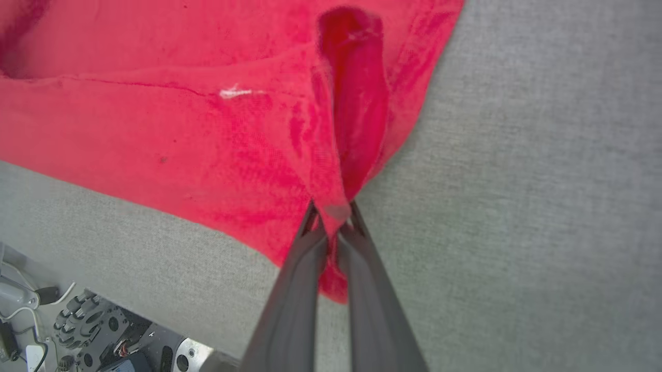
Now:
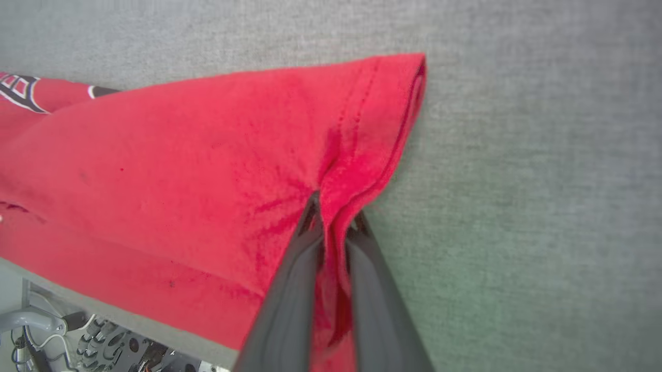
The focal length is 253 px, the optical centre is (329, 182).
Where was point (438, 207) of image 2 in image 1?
[422, 230]
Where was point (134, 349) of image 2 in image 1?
[113, 328]
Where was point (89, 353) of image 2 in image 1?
[67, 329]
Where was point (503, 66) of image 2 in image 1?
[484, 127]
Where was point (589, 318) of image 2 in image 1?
[527, 327]
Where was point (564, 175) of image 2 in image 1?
[519, 217]
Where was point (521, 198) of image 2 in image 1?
[485, 230]
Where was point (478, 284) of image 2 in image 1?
[446, 293]
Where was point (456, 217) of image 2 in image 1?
[435, 239]
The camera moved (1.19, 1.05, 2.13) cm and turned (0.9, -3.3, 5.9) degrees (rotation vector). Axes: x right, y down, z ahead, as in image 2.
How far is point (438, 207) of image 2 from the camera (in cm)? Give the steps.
In image 1: (422, 230)
Lens distortion: small
With the camera's turn undone = (422, 230) rotated by (-0.9, 3.3, -5.9) degrees = (444, 224)
Parallax in y = 224 − 207 = 17 px
Pixels from centre = 224 − 182 = 42 px
Depth = (focal length × move down − pixels from centre × move ahead) ÷ parallax = (253 × 1.05 − 42 × 2.13) ÷ 17 = (265.65 − 89.46) ÷ 17 = 176.19 ÷ 17 = 10.4 cm
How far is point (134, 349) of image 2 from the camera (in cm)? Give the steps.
In image 1: (113, 328)
Lens distortion: too large to triangulate
Depth ≈ 40.0 cm
